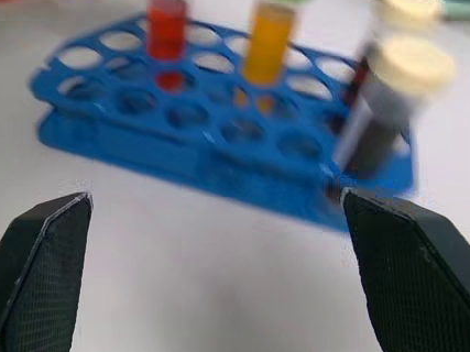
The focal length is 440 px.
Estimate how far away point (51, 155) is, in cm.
29.5
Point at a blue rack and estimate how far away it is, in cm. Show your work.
Location: (201, 135)
Edges: (48, 58), (411, 163)
Size in pixels = √((411 - 48)² + (163 - 58)²) = 378 px
Actual size ≈ 23.7 cm
Depth = focal length × actual size / size in pixels = 440 × 23.7 / 378 = 27.6 cm
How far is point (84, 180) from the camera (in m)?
0.28
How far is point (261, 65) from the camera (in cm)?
28.3
